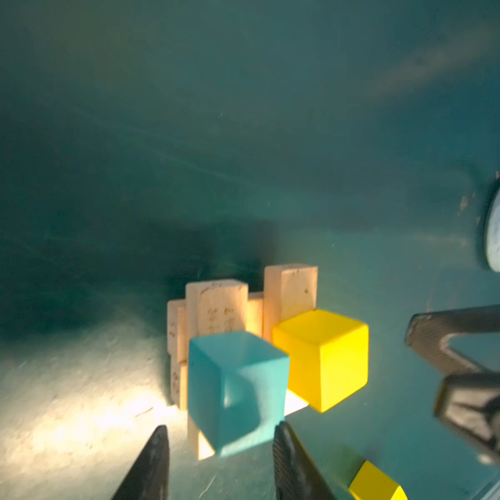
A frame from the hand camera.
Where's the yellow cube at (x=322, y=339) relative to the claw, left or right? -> right
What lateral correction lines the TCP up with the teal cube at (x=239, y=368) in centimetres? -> right: 0.7 centimetres
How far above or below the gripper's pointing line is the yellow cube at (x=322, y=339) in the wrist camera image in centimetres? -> up: 1.1 centimetres
